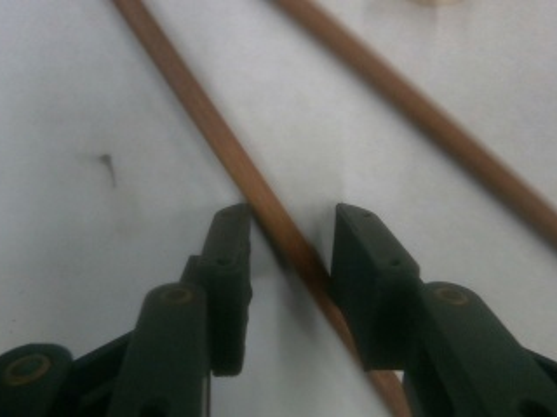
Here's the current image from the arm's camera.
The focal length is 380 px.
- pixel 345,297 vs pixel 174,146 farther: pixel 174,146
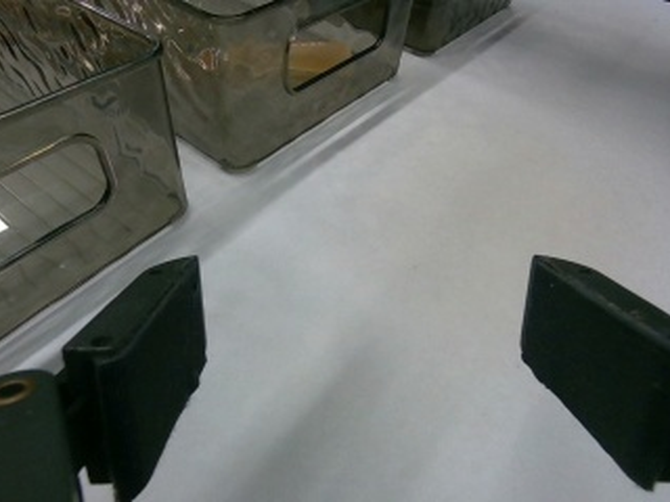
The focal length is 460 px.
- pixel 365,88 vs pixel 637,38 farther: pixel 637,38
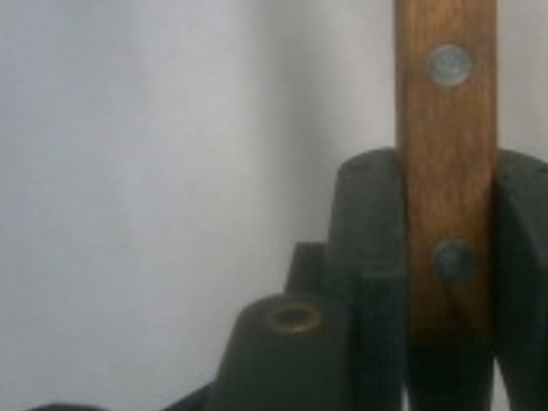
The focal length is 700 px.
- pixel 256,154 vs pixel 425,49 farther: pixel 256,154
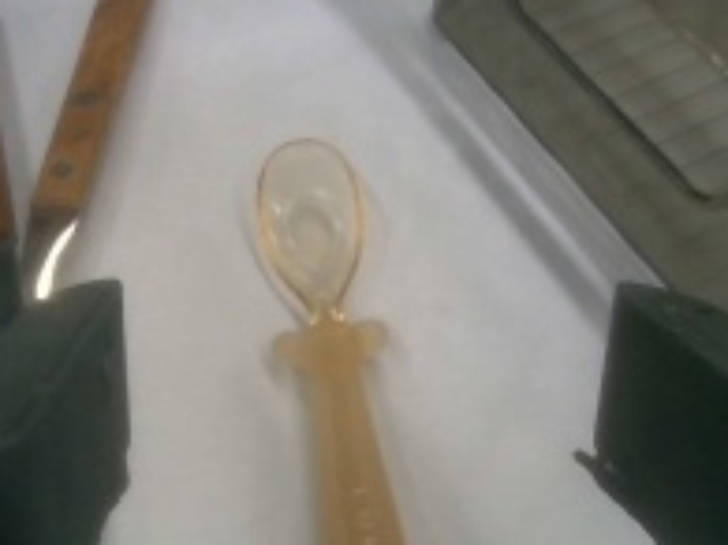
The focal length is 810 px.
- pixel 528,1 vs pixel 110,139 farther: pixel 528,1
